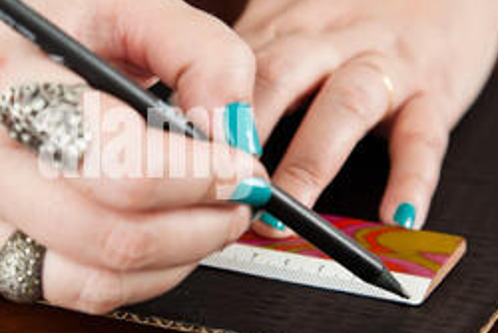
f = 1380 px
- What's the front-to-back distance from the black pencil at [96, 70] to the spot at [497, 148], relative to the camera in inches? Spell it out.
- Seven inches
- what depth is the silver ring with stone at [48, 120] at
I need it in inches. Spell it out.
- Thirteen inches
- Which is the far one, the spot at [403, 146] or the spot at [38, 190]?
- The spot at [403, 146]
- How far is the spot at [24, 194] from where the picture was taken in inches? Spell it out.
- Fourteen inches
- Kindly provide the distance between the black pencil at [96, 70] and the silver ring with stone at [48, 120]. I need it in inches. Spell it out.
- One inch
